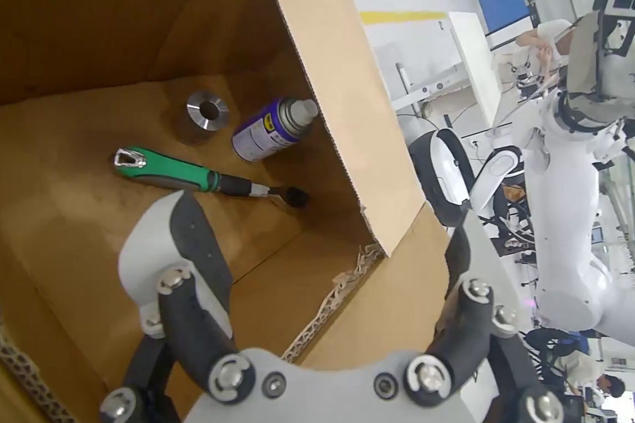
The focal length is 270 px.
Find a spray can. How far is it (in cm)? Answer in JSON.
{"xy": [272, 126], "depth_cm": 24.7}
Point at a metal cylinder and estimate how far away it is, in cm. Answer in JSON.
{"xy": [207, 109], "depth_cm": 24.3}
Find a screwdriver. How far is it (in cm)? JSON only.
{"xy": [184, 176], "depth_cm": 24.1}
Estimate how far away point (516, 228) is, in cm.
238.5
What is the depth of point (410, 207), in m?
0.259
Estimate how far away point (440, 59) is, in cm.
314.9
